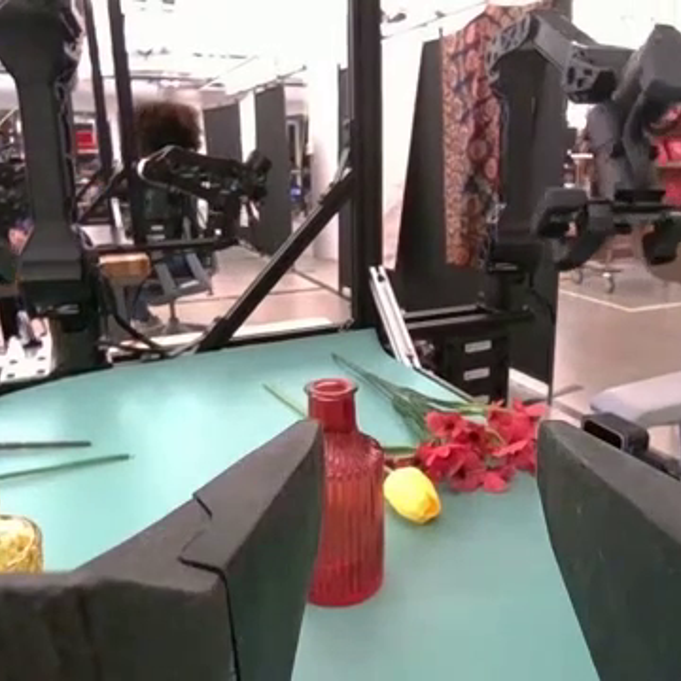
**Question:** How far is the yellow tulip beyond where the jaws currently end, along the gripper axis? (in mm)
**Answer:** 277

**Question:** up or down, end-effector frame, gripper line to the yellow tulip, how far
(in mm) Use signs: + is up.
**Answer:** -190

